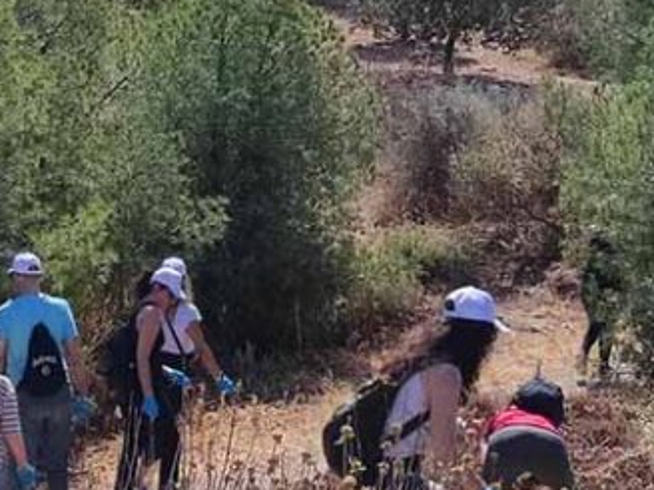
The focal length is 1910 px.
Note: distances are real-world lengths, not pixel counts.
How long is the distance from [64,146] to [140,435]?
4.04 m

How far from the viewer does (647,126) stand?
47.7 feet

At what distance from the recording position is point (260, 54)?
16475 millimetres

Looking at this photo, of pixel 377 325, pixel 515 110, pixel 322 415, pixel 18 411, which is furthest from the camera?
pixel 515 110

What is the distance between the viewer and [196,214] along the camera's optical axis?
15483 millimetres

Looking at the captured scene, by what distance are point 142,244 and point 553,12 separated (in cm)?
1679

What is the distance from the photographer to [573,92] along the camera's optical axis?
20.6 metres

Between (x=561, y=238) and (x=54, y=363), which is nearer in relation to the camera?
(x=54, y=363)

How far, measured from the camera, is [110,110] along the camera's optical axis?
15062 mm

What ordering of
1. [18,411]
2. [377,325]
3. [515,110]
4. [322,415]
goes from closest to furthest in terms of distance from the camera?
[18,411] → [322,415] → [377,325] → [515,110]

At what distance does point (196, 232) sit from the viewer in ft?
49.3

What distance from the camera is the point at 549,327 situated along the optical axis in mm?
18221

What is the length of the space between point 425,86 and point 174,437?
17.4m

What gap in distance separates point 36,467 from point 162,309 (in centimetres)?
101

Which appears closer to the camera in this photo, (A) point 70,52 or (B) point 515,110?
(A) point 70,52

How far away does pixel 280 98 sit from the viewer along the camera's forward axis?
53.8 ft

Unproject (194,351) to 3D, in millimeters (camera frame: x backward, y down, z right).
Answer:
(-9798, 546, -679)

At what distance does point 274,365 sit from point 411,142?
6221mm

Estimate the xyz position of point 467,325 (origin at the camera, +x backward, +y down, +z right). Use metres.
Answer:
(-7.16, 0.30, 0.52)

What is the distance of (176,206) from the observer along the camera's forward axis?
49.0ft

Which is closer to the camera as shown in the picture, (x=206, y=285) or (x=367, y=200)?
(x=206, y=285)

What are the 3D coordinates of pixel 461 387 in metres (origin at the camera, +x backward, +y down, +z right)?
(-7.10, 0.53, 0.50)

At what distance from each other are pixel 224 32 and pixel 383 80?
34.0 feet
